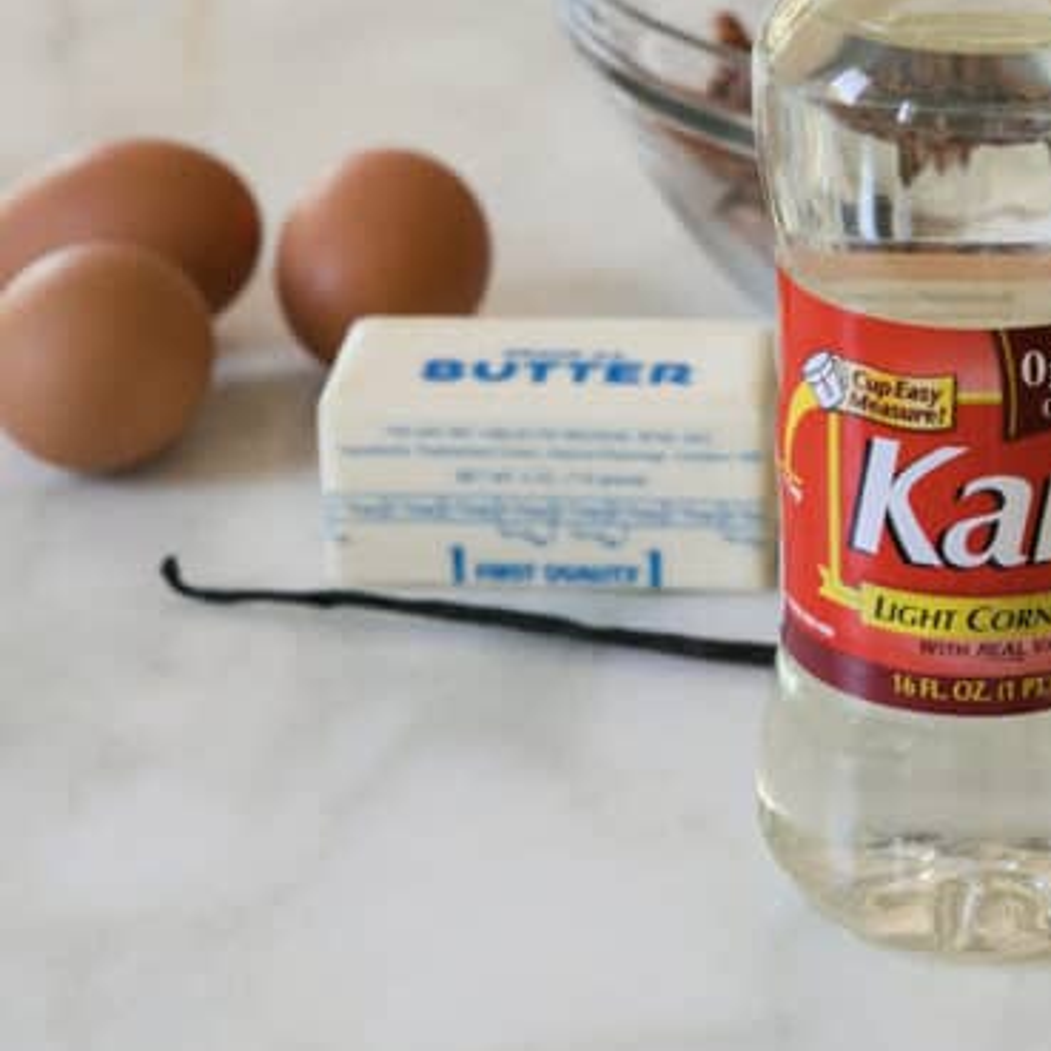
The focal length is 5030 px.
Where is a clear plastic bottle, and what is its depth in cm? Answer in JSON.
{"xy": [975, 385], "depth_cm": 77.5}
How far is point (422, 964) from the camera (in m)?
0.828
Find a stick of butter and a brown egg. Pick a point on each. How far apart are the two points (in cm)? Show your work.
Stick of butter: pixel (553, 457), depth ≈ 91.0 cm
Brown egg: pixel (380, 249), depth ≈ 97.7 cm
Offset in the image plane ≈ 5.6 cm
Depth offset = 97.7 − 91.0 = 6.7 cm
Total distance = √(offset in the image plane² + depth offset²) = √(5.6² + 6.7²) = 8.7 cm
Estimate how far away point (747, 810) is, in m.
0.866
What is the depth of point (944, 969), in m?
0.826
